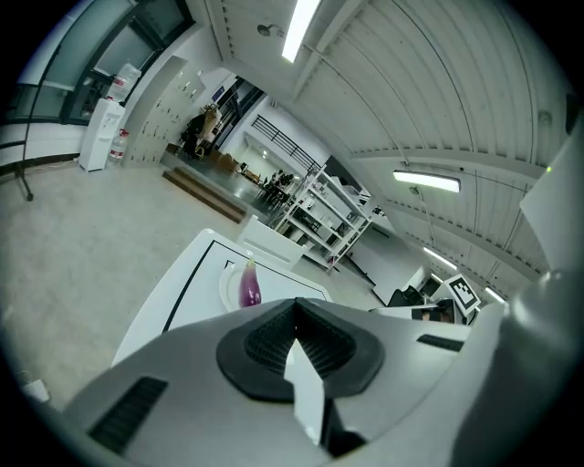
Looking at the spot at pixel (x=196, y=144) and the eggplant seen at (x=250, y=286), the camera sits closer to the eggplant seen at (x=250, y=286).
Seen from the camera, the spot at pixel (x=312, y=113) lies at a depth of 237 centimetres.
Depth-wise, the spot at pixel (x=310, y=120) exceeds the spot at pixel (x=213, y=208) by 37 centimetres.
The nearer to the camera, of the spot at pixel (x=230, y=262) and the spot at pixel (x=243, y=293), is the spot at pixel (x=243, y=293).
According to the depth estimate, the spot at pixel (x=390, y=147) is 193 centimetres from the camera.
